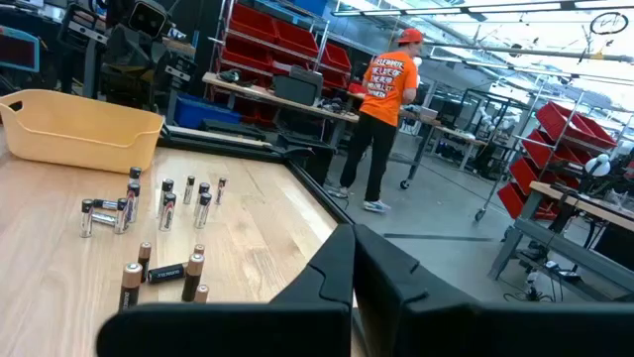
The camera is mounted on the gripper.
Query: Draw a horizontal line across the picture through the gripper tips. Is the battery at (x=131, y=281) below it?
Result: yes
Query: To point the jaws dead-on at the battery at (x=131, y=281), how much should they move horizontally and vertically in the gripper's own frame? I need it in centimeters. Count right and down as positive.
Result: [-17.1, 11.9]
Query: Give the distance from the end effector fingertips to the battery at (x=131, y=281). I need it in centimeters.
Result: 24.3
